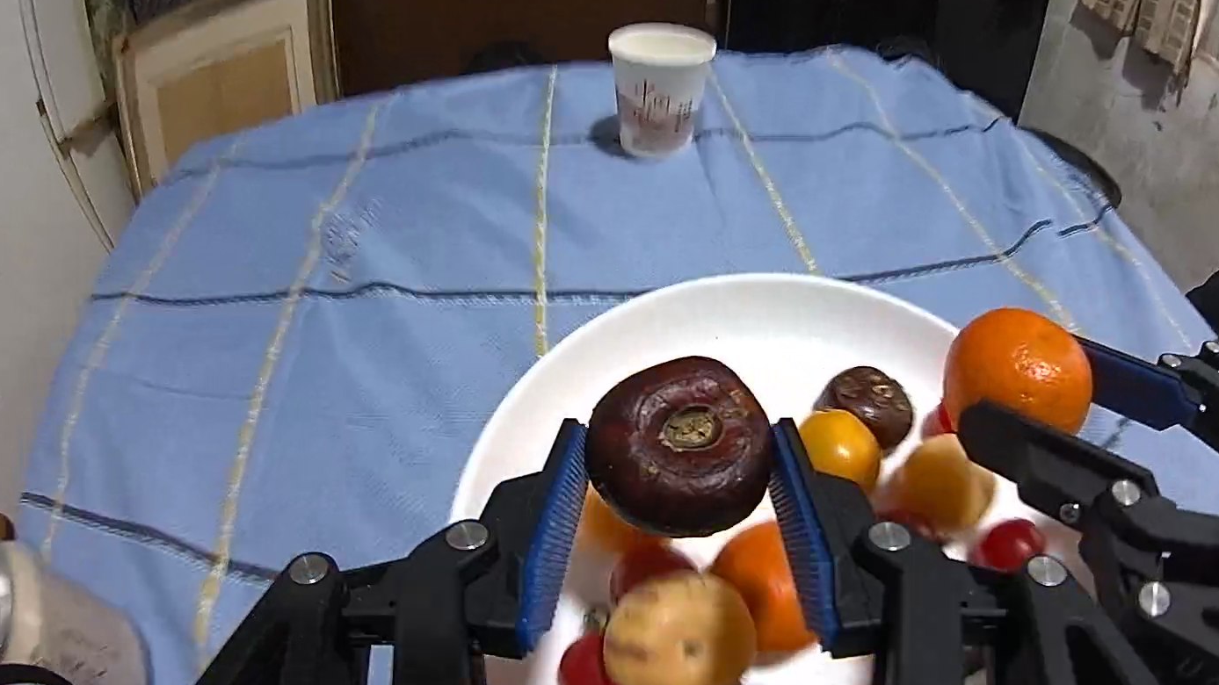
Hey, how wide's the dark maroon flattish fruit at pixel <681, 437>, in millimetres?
40 mm
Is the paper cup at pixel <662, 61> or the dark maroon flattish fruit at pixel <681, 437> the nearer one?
the dark maroon flattish fruit
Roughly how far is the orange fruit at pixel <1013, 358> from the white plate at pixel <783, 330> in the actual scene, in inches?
5.2 in
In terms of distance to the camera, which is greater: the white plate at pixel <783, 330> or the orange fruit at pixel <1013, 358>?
the white plate
